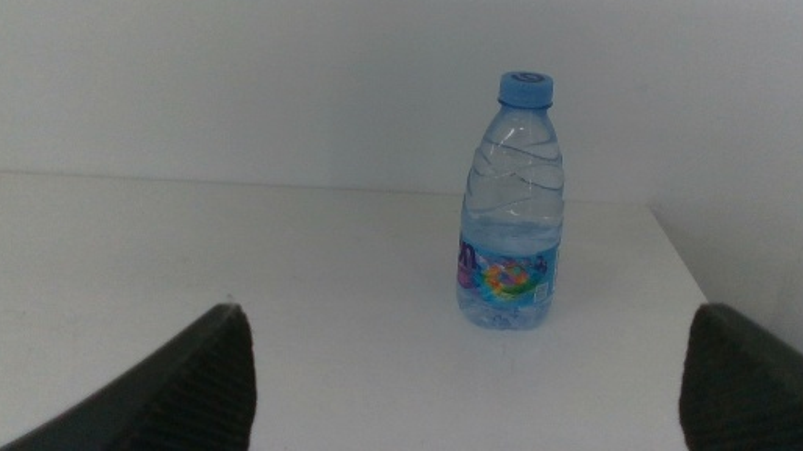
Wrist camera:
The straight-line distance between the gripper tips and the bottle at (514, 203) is 0.320m.
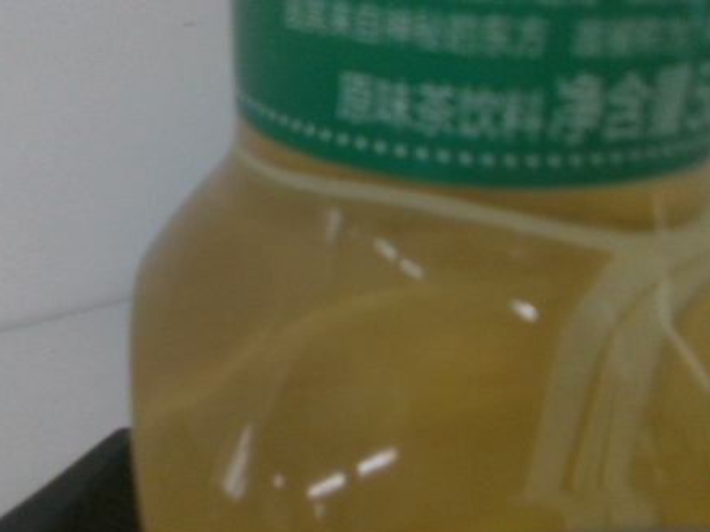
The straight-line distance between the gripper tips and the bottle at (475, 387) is 0.144m.
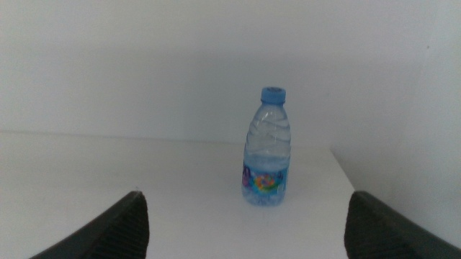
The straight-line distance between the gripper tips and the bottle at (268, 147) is 0.321m.
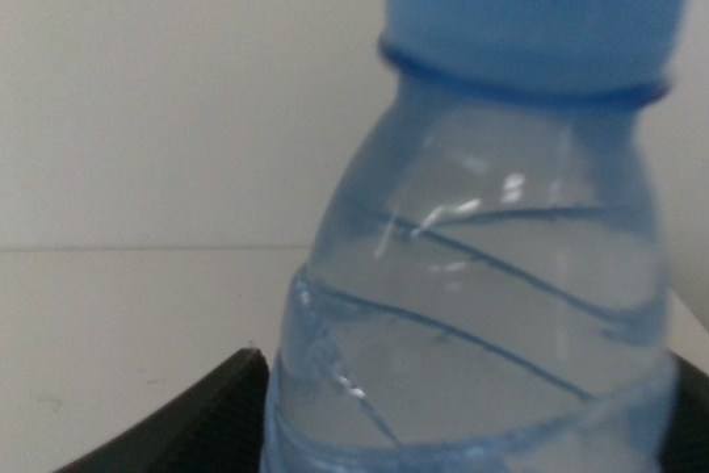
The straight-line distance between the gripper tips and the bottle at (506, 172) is 0.194m.
